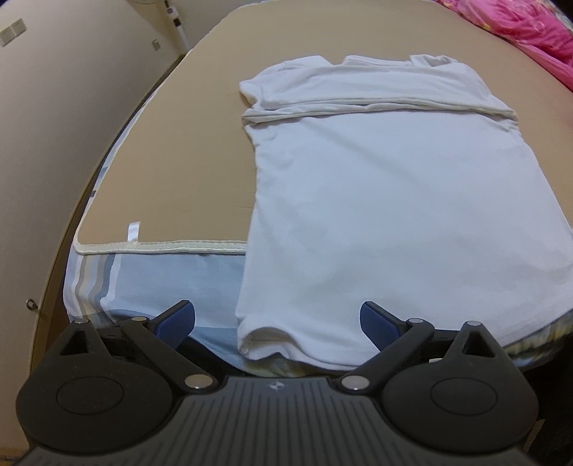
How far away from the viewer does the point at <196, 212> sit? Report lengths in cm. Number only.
34.0
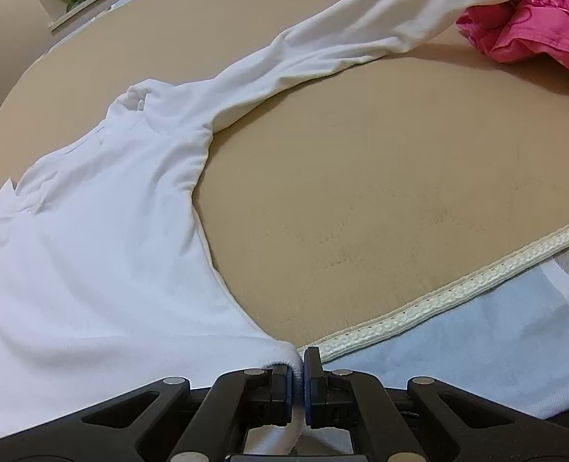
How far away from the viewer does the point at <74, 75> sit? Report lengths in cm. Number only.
77.4
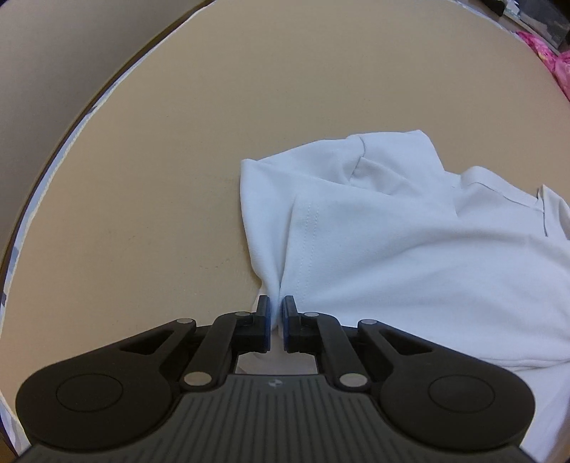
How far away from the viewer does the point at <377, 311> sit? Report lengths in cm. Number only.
17.0
